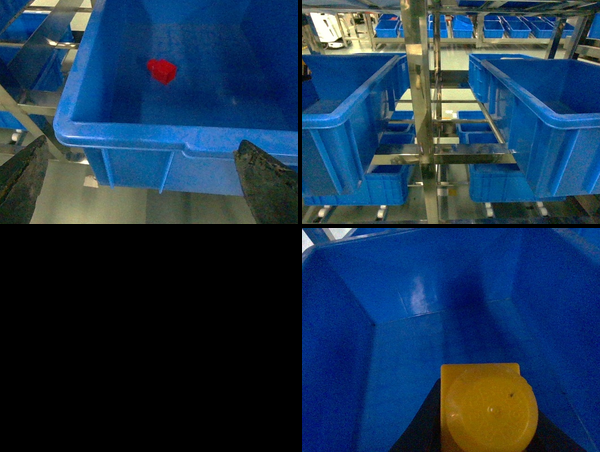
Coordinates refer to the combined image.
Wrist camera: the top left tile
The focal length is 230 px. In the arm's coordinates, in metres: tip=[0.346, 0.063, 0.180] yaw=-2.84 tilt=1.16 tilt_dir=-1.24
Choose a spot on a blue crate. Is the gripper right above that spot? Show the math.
Blue crate: at (163, 139)
Where the gripper would land: (140, 219)
Error right in the picture ≈ 0.019 m
Error up in the picture ≈ 0.039 m
Picture right, in the arm's axes = (cos(yaw), sin(yaw)) = (cos(-2.84), sin(-2.84)) = (-0.955, -0.297)
Picture up, in the arm's axes = (-sin(yaw), cos(yaw)) = (0.297, -0.955)
Move = error right × picture right + error up × picture up = 0.019 × (-0.955, -0.297) + 0.039 × (0.297, -0.955) = (-0.007, -0.043) m
Target = tip + move = (0.346, 0.063) + (-0.007, -0.043) = (0.339, 0.020) m
Length of the move = √((-0.007)² + (-0.043)²) = 0.044 m
Lined up (within 0.02 m)? 0.044 ≥ 0.02, so no
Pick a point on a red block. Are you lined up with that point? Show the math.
Red block: at (162, 71)
Where the gripper would land: (140, 219)
Error right in the picture ≈ 0.051 m
Error up in the picture ≈ 0.263 m
Picture right, in the arm's axes = (cos(yaw), sin(yaw)) = (cos(-2.84), sin(-2.84)) = (-0.955, -0.297)
Picture up, in the arm's axes = (-sin(yaw), cos(yaw)) = (0.297, -0.955)
Move = error right × picture right + error up × picture up = 0.051 × (-0.955, -0.297) + 0.263 × (0.297, -0.955) = (0.029, -0.266) m
Target = tip + move = (0.346, 0.063) + (0.029, -0.266) = (0.375, -0.203) m
Length of the move = √(0.029² + (-0.266)²) = 0.268 m
Lined up (within 0.02 m)? 0.268 ≥ 0.02, so no
